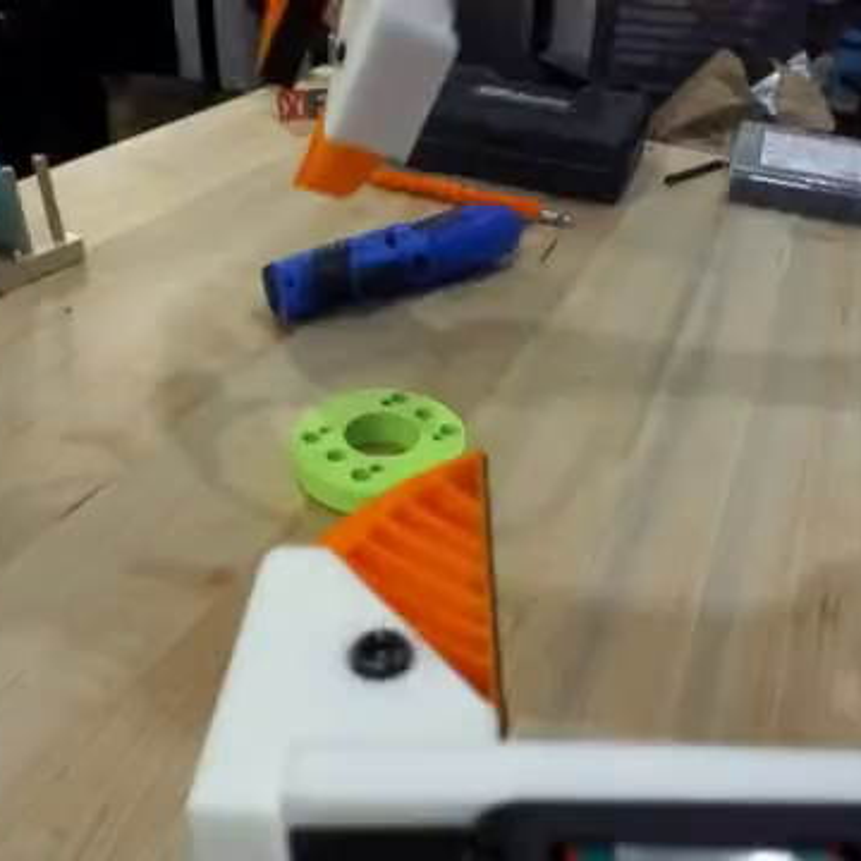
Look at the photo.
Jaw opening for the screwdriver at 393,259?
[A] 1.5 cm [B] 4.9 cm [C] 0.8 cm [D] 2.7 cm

B

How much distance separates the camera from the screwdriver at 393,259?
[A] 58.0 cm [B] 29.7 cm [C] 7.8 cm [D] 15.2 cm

A

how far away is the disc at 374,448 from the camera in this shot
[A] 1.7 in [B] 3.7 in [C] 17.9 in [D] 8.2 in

C

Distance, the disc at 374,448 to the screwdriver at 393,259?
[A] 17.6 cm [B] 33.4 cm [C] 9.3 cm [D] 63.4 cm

A

